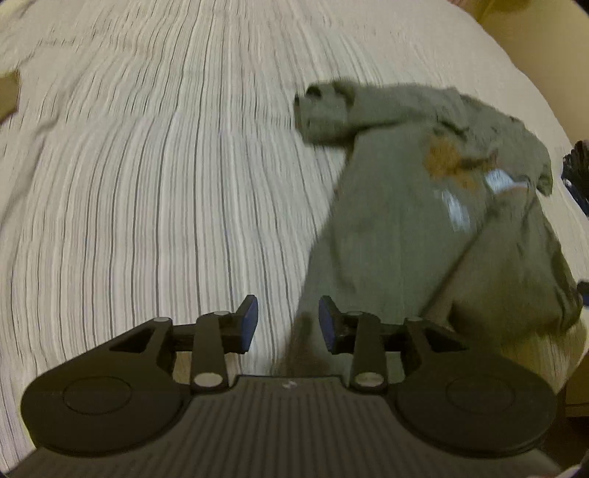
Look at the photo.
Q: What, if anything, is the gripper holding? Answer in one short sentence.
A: The gripper is not holding anything.
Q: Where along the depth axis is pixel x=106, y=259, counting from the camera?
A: Somewhere near 17.3 cm.
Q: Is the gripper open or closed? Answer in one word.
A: Open
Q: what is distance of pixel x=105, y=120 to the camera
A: It's roughly 22.0 cm from the lens.
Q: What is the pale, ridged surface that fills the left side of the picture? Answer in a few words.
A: A cream striped bedspread
